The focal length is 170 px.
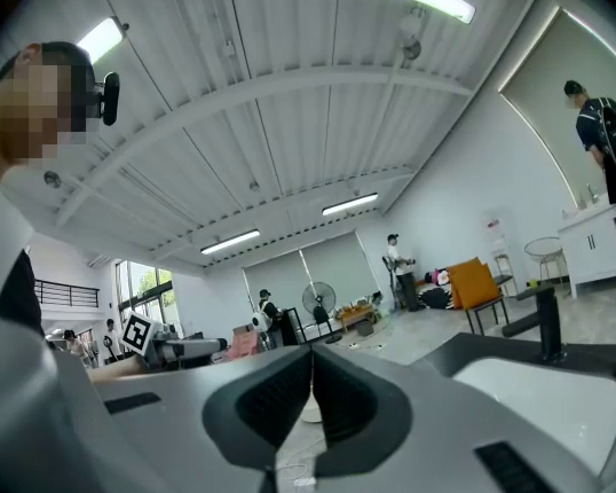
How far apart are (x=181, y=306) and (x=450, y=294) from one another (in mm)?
6632

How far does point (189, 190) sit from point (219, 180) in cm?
43.9

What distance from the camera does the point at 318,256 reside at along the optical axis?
15.881 ft

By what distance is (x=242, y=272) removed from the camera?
4.665 m

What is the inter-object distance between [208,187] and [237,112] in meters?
1.132

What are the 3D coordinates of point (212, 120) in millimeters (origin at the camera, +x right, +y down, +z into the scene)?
(-929, -1222, 1378)

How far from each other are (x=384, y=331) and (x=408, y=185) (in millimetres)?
3322

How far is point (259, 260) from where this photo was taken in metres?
4.743

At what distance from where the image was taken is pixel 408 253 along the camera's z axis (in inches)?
171.24

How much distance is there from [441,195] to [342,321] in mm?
3489

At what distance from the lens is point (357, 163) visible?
2764 mm

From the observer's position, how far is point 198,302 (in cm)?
442.1

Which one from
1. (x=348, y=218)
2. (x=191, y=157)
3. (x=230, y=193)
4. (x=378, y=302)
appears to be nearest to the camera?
(x=191, y=157)

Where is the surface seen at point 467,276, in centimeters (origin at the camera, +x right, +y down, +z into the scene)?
(168.2, 29.5, 139.2)

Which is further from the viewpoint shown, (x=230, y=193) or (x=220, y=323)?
(x=220, y=323)

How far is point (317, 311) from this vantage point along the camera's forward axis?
4.206 metres

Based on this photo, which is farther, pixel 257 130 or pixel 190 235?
pixel 190 235

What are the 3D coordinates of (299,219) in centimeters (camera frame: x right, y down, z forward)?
(-20.6, -64.3, 410.4)

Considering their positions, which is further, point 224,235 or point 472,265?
point 224,235

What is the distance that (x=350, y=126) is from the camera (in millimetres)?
1982

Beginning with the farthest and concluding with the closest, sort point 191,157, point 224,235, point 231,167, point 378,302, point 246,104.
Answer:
1. point 378,302
2. point 224,235
3. point 231,167
4. point 191,157
5. point 246,104

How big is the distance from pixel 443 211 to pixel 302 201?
2.755 meters

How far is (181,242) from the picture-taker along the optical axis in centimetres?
285.3
